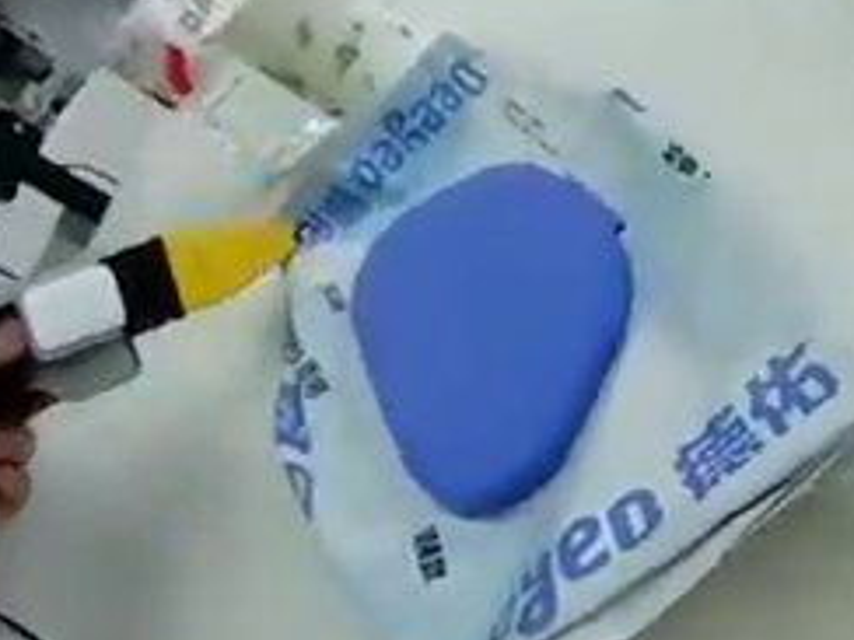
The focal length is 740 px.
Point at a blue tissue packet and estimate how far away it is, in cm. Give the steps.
Position in the image: (495, 288)
Edges: (412, 474), (555, 173)
Size in pixels = √((555 - 412)² + (474 - 173)²) = 333 px
True size ≈ 8.1 cm
Depth = focal length × true size / size in pixels = 740 × 8.1 / 333 = 18.0 cm
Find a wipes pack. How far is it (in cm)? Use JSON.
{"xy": [551, 396], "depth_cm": 14.7}
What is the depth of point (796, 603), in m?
0.113
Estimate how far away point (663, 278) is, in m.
0.149
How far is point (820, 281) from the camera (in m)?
0.138
